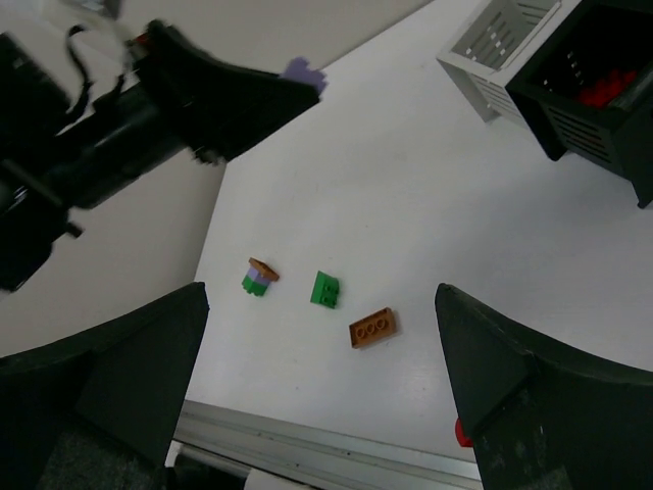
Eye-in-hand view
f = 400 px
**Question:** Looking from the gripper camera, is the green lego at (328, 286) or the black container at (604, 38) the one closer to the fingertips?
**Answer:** black container

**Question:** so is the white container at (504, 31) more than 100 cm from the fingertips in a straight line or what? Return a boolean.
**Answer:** false

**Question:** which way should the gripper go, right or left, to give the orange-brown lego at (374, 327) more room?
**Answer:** left

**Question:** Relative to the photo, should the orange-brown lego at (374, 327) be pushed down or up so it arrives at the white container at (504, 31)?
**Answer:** up

